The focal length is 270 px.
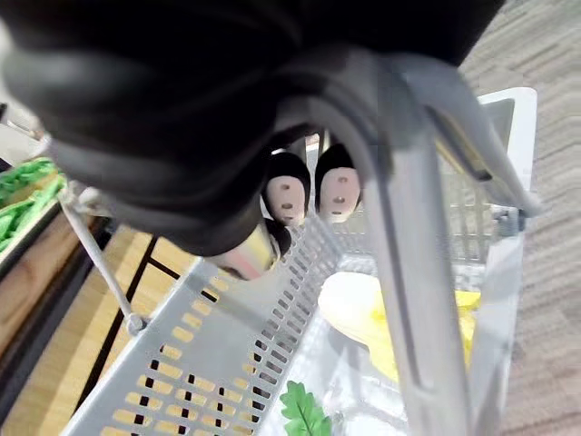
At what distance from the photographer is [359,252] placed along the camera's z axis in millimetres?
394

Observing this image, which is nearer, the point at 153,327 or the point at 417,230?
the point at 417,230

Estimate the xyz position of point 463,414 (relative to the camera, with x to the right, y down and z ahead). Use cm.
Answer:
(4.0, 4.2, 6.1)

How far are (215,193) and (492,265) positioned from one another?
0.154 m

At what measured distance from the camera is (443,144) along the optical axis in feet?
0.234

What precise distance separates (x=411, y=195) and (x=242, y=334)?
0.276 meters

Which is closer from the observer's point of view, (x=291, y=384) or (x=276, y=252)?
(x=276, y=252)

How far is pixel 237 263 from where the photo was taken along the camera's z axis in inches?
3.72

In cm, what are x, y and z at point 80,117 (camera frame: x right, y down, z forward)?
(-3.3, -1.8, 4.5)

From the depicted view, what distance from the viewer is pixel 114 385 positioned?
0.210 metres

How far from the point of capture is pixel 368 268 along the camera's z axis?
1.223 ft

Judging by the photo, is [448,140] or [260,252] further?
[260,252]

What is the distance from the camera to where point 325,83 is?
5.3 centimetres

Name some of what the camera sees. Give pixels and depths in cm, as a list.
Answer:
- grey handle [399, 236]: 5.4 cm

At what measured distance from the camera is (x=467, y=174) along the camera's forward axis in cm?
8.8

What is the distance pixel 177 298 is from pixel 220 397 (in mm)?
111

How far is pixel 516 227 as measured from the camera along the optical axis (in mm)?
144
